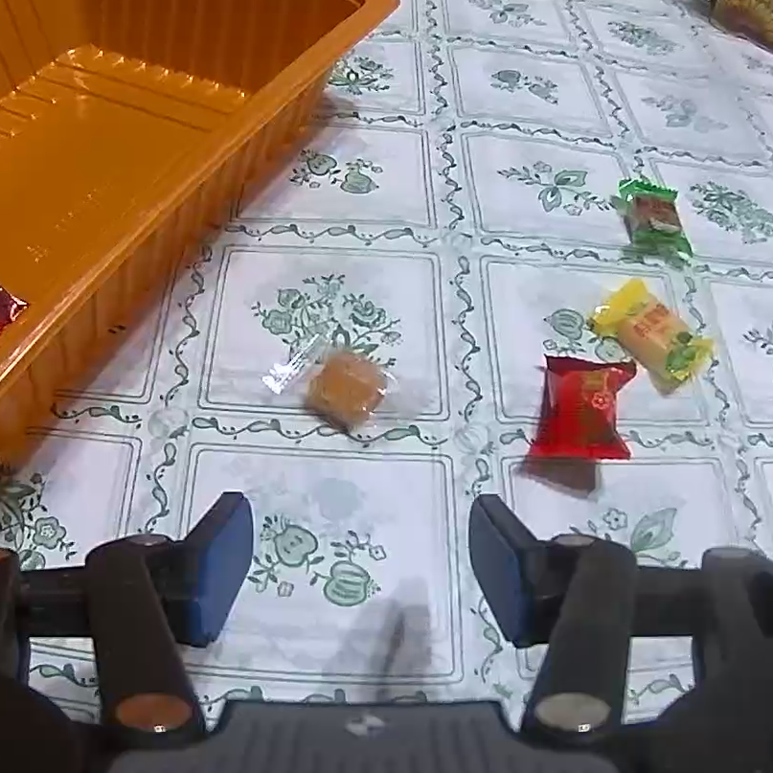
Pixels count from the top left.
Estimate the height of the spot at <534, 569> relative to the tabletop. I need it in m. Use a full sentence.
The spot at <534, 569> is 0.103 metres above the tabletop.

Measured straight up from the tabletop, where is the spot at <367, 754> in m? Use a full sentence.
The spot at <367, 754> is 0.136 metres above the tabletop.

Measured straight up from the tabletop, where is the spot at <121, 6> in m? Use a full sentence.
Measured up from the tabletop, the spot at <121, 6> is at 0.031 metres.

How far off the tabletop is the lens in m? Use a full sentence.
The lens's height over the tabletop is 0.202 metres.

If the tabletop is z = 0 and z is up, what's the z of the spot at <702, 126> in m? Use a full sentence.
The spot at <702, 126> is 0.000 metres above the tabletop.

